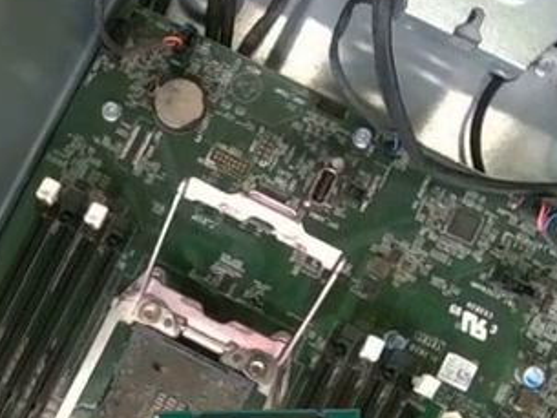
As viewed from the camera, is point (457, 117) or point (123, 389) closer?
point (123, 389)

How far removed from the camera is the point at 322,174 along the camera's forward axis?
0.281 meters

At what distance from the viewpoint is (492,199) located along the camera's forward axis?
296mm

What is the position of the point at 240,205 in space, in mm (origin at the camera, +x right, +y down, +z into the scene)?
(-15, -1, 287)

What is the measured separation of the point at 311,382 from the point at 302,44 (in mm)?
140

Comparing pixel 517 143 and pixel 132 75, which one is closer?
pixel 132 75

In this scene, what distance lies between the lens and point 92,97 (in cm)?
28.9

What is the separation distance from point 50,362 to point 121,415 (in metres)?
0.034

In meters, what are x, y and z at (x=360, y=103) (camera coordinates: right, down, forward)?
(0.028, -0.037, 0.258)

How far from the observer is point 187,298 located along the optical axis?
27.2 cm

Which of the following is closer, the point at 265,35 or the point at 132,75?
the point at 132,75

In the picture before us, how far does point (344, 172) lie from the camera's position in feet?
0.959

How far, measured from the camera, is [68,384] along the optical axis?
0.276 m

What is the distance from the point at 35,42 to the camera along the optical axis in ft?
0.765

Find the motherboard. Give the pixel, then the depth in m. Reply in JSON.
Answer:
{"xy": [495, 313], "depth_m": 0.291}

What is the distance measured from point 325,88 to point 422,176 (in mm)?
55

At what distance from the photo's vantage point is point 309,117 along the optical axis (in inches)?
11.57

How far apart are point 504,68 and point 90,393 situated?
7.40 inches
